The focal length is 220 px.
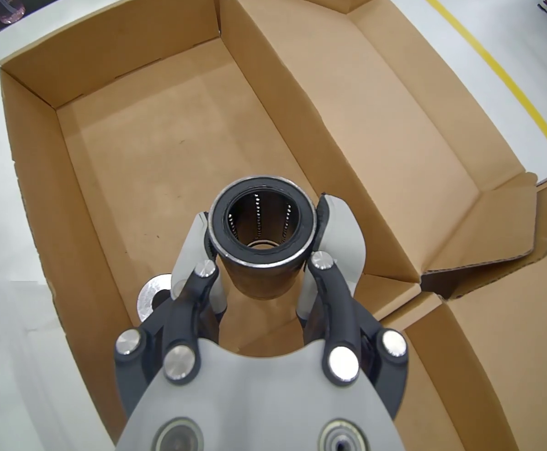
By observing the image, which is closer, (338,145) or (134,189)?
(338,145)

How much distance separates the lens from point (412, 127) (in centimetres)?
22.2

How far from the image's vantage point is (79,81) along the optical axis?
0.201 meters

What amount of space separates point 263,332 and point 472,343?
0.150 meters

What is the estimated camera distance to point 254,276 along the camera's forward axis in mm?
104

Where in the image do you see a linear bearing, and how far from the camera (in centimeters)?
[261, 264], 9.6 centimeters

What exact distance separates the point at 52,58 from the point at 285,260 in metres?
0.277

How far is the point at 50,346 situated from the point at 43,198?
0.135 meters

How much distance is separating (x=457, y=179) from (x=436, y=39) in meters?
1.424

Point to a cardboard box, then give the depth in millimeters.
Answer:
(170, 140), 214 millimeters

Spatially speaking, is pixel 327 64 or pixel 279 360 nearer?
pixel 279 360

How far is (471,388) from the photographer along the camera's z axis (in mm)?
150

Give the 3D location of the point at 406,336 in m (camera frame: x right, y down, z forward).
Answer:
(0.120, 0.101, 0.198)

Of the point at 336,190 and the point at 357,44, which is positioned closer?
the point at 336,190

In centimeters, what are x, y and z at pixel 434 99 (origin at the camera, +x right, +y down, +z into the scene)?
(20.5, -15.9, 25.8)

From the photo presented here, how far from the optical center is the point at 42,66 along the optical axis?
6.71 inches

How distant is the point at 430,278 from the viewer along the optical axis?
0.457 feet

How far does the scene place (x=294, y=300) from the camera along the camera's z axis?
0.648 ft

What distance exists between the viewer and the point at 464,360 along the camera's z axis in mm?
145
